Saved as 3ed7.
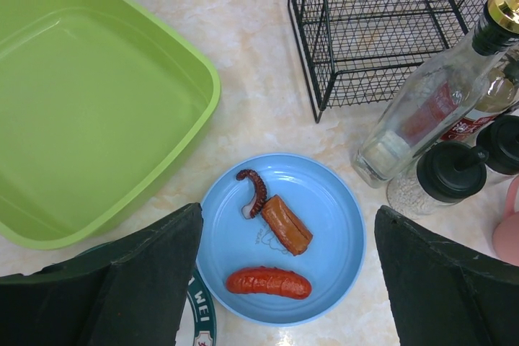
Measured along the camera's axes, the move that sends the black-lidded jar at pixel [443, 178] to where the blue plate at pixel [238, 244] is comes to 210 millimeters left, 81 millimeters down and 69 millimeters forward.
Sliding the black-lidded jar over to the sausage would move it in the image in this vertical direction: down.
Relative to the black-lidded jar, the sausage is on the left in the image.
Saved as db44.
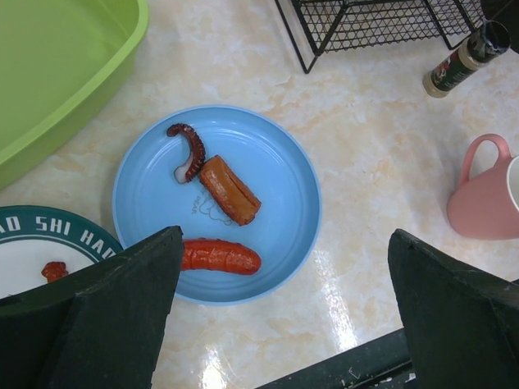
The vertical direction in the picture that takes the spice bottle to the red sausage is down.
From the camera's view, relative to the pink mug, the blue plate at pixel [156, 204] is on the left.
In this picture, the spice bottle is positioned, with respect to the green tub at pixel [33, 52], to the right.
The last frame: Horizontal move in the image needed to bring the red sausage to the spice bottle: right.
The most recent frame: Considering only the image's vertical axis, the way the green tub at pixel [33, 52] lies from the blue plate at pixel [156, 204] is up.
